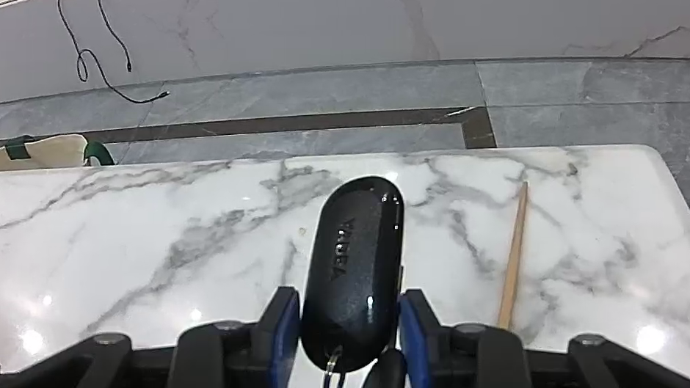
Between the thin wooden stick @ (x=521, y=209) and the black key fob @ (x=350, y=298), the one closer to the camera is the black key fob.
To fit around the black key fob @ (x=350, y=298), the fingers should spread 2.3 centimeters.
